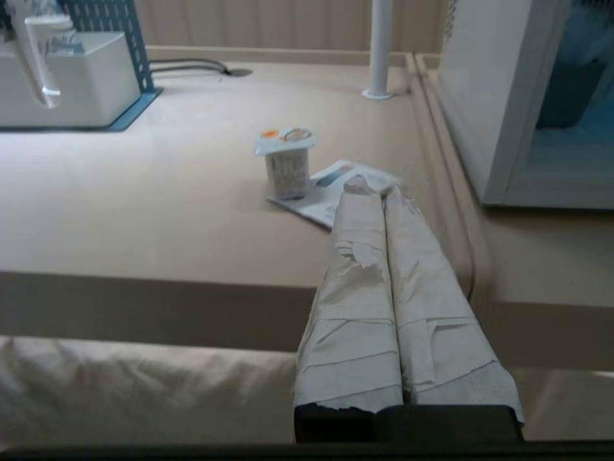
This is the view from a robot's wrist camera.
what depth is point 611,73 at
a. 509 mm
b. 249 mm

a. 509 mm

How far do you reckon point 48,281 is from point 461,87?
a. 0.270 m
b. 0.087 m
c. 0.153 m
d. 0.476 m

d. 0.476 m

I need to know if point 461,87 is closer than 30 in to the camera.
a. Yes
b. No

a. Yes

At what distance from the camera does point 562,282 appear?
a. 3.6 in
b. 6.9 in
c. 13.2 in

c. 13.2 in

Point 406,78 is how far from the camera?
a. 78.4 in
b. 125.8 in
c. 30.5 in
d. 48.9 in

c. 30.5 in

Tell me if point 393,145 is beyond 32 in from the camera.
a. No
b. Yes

a. No

